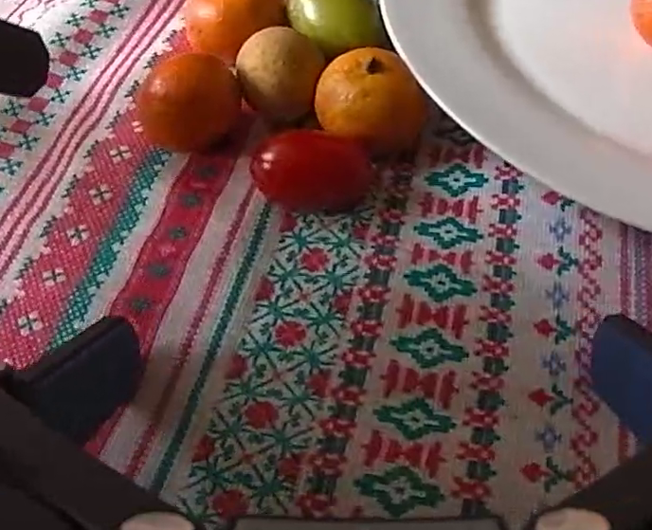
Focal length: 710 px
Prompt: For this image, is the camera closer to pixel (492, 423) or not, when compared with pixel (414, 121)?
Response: yes

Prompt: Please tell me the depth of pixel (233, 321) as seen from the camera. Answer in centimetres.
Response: 16.7 centimetres

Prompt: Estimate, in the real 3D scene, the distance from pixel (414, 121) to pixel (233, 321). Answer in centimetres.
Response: 7.1 centimetres

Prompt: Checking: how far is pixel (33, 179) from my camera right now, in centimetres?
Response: 19.8 centimetres

